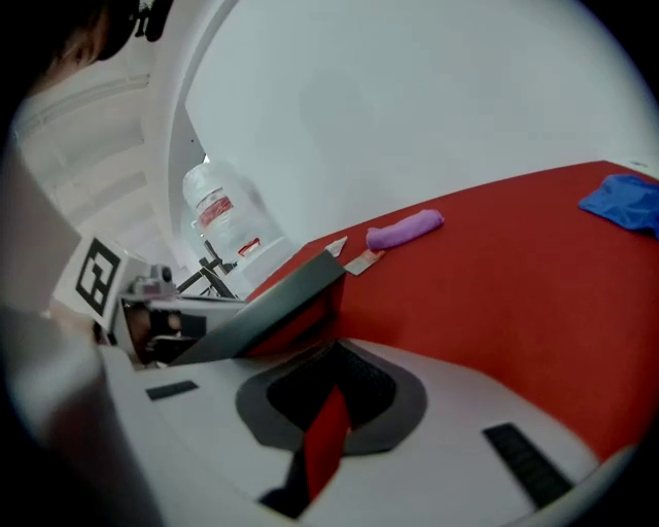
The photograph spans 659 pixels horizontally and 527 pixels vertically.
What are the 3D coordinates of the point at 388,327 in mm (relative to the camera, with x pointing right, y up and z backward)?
(56, -66, -143)

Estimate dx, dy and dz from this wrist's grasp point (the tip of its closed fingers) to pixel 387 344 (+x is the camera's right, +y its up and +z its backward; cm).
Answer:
(5.7, -2.2, -2.2)

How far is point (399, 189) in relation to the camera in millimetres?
425

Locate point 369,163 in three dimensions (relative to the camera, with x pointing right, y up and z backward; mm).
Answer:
(111, 301, -420)

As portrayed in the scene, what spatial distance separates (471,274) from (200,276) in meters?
2.335

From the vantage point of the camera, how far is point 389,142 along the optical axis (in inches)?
14.12

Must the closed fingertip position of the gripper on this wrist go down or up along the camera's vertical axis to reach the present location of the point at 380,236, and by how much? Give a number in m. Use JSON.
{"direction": "up", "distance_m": 0.101}

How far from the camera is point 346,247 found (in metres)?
0.406

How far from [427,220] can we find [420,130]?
0.287 metres

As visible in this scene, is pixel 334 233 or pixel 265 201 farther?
pixel 265 201

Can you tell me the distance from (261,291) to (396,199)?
1.691 ft

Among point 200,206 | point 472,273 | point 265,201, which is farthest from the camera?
point 265,201

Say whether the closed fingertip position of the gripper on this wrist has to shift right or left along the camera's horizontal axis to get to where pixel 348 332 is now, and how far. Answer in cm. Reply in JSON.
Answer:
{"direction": "right", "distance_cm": 2.5}

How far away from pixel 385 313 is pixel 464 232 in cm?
18.1

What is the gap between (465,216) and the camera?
0.743ft

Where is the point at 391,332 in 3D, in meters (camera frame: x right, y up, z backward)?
(0.057, -0.068, -0.136)

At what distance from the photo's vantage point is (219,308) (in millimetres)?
116

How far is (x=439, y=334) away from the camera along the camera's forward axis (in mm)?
109

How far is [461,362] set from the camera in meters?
0.080

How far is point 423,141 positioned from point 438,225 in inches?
10.69

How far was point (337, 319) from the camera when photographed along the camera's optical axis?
0.193 meters

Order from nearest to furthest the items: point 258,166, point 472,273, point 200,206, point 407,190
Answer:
point 472,273
point 407,190
point 200,206
point 258,166

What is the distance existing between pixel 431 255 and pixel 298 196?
0.567m

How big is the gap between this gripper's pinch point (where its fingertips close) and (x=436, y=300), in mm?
117

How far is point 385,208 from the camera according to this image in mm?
477

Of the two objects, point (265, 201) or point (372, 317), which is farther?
point (265, 201)

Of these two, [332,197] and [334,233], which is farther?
[334,233]
